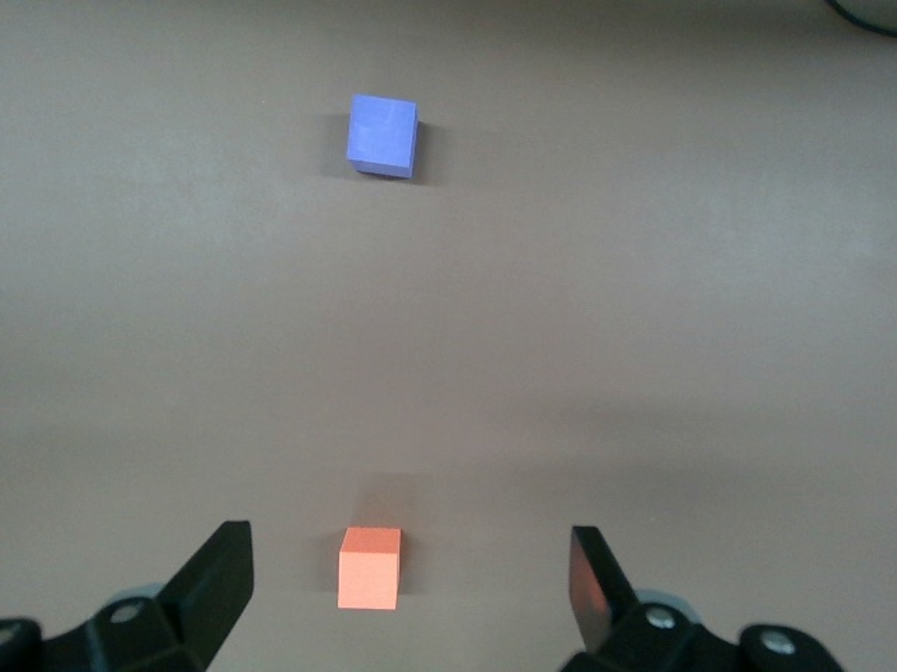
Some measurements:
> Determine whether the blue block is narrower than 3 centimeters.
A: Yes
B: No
B
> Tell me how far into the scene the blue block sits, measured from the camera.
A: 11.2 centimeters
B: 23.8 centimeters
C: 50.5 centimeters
C
